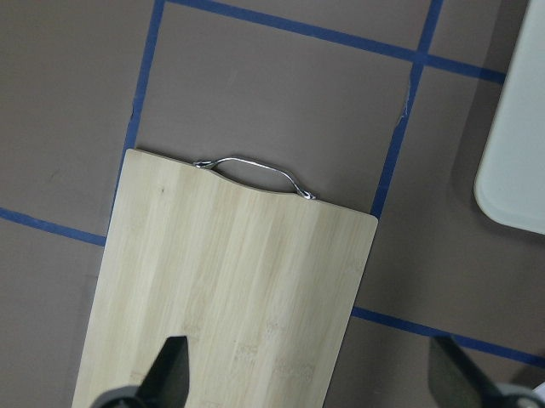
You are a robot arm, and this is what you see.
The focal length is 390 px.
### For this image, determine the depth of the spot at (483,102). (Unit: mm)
347mm

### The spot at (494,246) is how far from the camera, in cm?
35.9cm

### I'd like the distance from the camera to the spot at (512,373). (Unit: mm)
369mm

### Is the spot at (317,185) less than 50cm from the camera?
yes

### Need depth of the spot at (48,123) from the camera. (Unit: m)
0.385m

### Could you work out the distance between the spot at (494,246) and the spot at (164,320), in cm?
31.6cm

